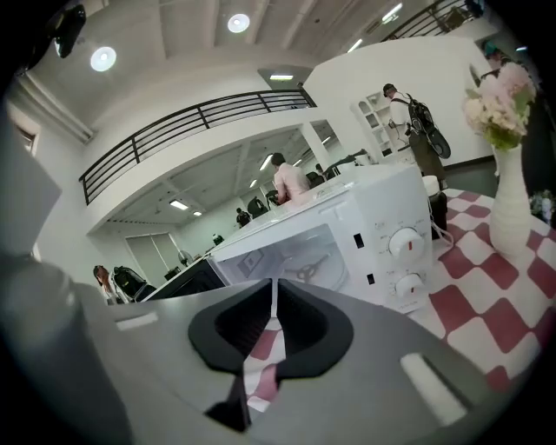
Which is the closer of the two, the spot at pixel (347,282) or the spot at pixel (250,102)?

It looks like the spot at pixel (347,282) is nearer.

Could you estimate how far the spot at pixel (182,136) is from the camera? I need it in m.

Its depth is about 1.955 m.

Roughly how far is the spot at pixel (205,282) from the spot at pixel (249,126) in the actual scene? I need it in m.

Around 2.827 m.

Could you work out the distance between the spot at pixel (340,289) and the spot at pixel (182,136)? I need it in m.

The distance is about 3.180 m.

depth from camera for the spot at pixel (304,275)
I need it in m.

It's roughly 0.379 m from the lens.

